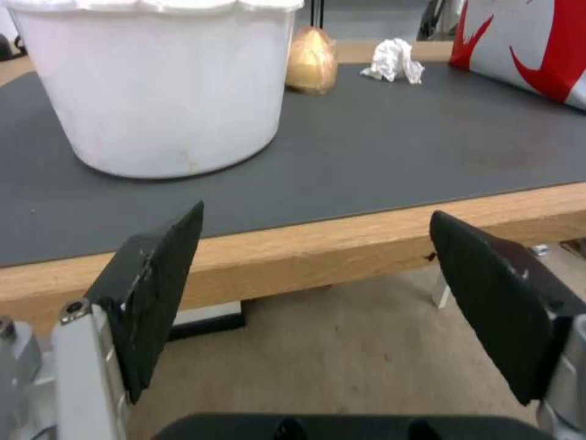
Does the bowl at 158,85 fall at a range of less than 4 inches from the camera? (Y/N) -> N.
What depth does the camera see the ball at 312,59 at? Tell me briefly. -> The ball at 312,59 sits about 15.4 inches away.
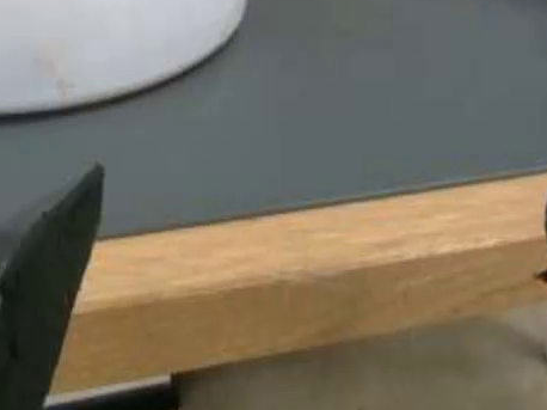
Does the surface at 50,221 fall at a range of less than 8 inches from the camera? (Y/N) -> Y.
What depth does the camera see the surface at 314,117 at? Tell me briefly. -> The surface at 314,117 sits about 8.8 inches away.
